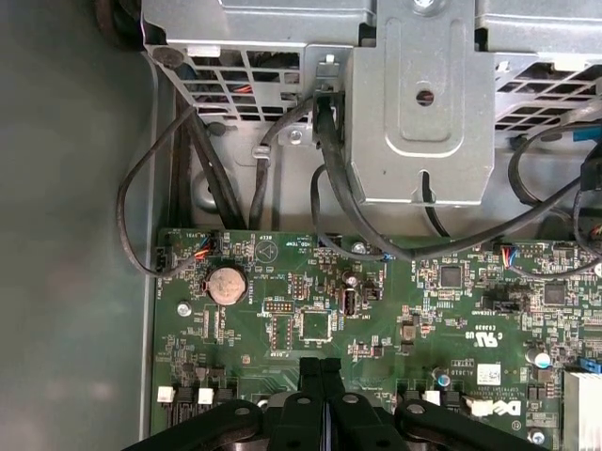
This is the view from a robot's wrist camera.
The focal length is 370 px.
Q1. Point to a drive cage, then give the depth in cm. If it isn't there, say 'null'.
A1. (414, 113), 12 cm

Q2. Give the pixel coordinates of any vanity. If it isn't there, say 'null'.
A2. null

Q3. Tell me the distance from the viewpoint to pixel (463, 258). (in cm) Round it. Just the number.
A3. 21

